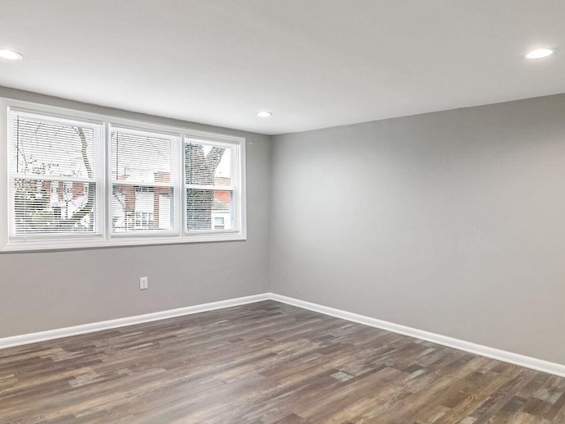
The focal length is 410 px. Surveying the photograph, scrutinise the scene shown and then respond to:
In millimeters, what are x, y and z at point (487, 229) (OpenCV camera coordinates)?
(1913, 149, 4247)

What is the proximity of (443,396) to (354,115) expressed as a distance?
2833mm

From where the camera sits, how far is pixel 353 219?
5.18 metres

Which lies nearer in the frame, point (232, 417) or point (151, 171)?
point (232, 417)

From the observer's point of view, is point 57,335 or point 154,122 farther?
point 154,122

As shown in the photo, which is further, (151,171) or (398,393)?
(151,171)

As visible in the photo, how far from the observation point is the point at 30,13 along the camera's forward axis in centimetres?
203

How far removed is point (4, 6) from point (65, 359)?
9.05ft

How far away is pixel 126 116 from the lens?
4.32 m

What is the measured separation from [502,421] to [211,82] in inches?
123

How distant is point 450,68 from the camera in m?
3.14

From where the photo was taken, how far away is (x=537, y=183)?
3979 millimetres

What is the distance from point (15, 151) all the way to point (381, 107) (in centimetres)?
363

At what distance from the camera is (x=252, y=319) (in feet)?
16.1

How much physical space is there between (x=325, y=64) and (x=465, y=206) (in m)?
2.26

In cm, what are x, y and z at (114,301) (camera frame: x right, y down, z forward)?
(-180, 95, 428)

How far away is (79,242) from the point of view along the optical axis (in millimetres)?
3981

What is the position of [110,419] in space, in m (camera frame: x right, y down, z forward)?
(-1.07, 1.28, 2.53)

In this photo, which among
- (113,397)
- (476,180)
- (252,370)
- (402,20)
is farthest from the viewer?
(476,180)

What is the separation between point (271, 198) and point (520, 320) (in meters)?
3.22

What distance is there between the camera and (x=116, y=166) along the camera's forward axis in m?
4.33

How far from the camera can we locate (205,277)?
5.19 m

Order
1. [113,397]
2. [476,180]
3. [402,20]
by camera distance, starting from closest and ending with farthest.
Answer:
[402,20] < [113,397] < [476,180]
